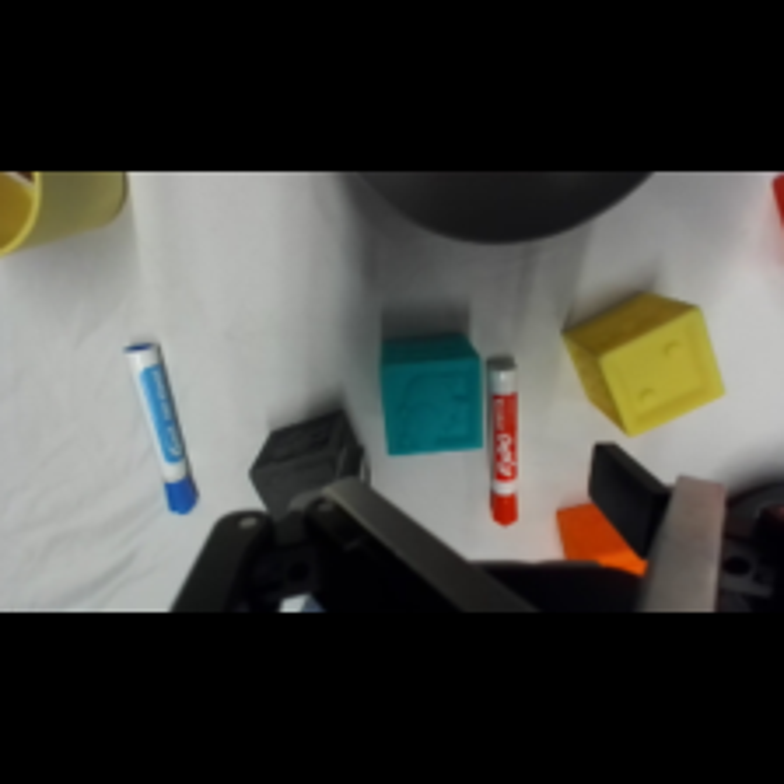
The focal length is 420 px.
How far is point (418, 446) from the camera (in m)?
0.25
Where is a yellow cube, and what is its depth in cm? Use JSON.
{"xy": [645, 362], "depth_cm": 23.3}
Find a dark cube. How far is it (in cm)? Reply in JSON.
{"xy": [309, 460], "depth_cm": 24.9}
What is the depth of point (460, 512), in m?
0.33
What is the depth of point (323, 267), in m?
0.26
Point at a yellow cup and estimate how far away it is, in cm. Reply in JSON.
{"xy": [61, 201], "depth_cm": 18.6}
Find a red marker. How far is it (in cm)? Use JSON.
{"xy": [502, 439], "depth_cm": 28.9}
